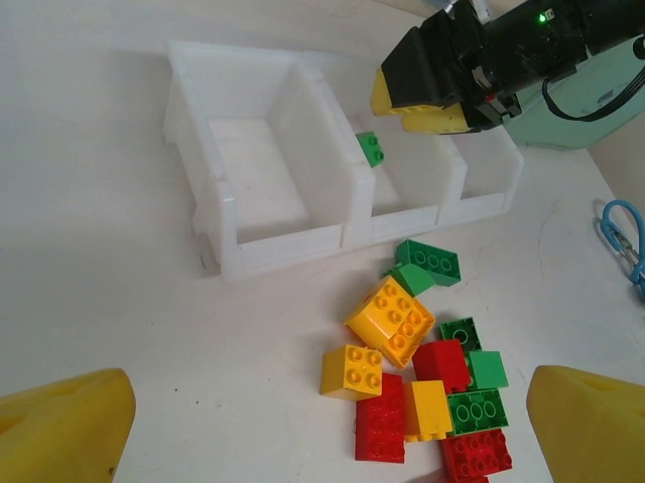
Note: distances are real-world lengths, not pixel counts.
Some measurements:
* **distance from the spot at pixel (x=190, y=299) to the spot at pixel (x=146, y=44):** 25.9 centimetres
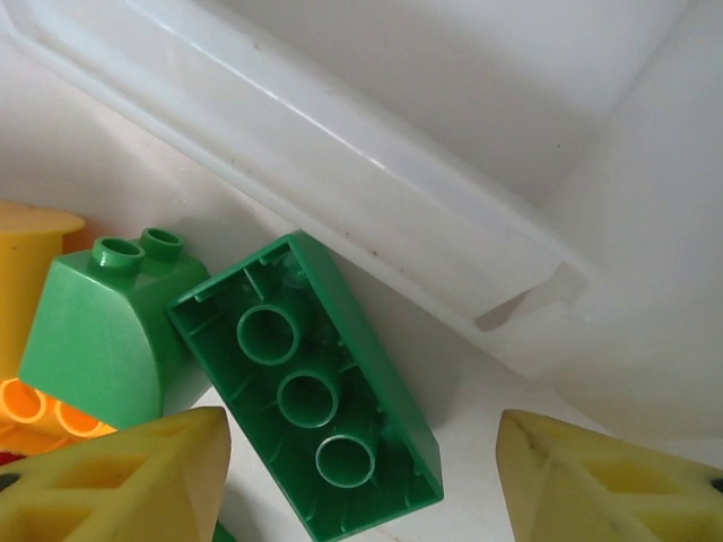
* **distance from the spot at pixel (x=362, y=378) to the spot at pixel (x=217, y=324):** 3.5 centimetres
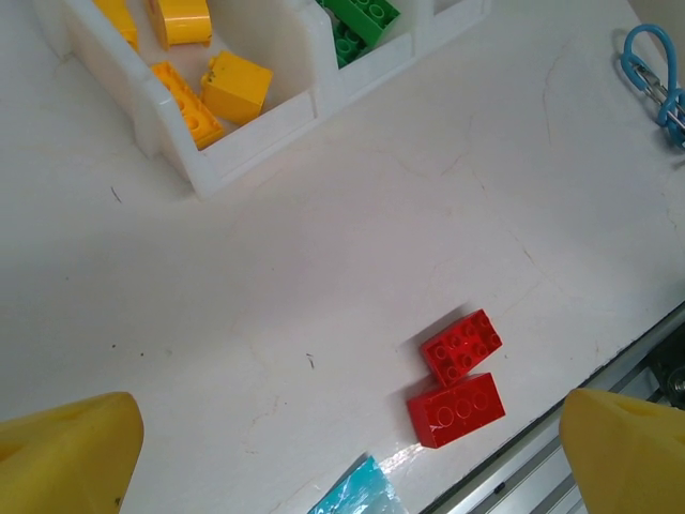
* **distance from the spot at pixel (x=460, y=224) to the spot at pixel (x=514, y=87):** 19.3 centimetres
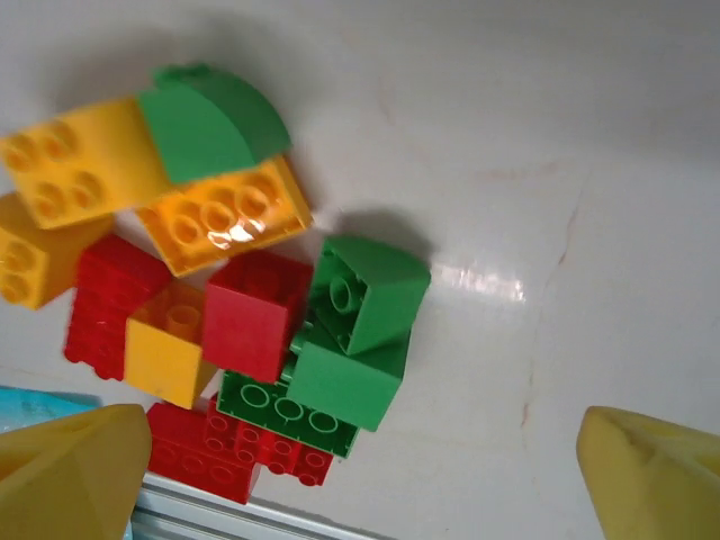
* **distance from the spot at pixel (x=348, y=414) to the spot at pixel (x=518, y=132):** 11.8 centimetres
